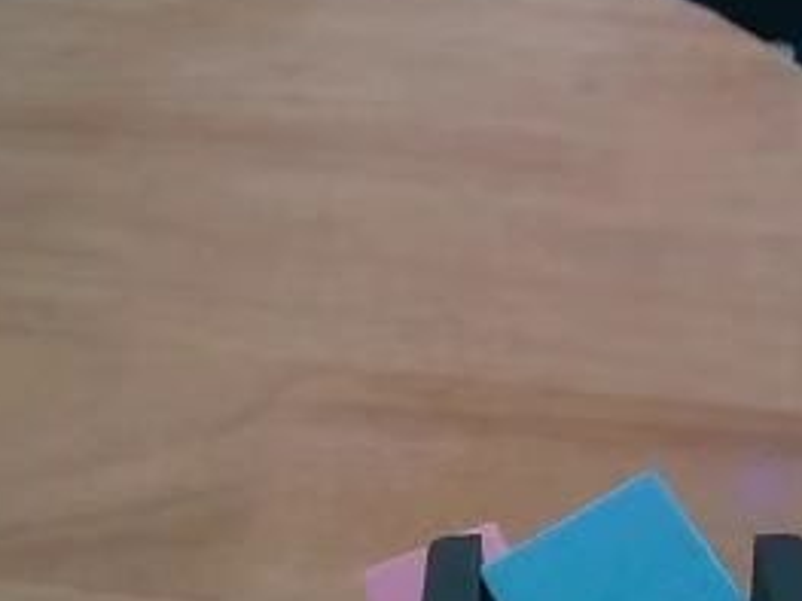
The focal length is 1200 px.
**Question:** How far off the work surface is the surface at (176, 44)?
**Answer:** It's 0.0 cm up.

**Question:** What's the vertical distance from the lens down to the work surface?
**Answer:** The camera is at 28.5 cm.

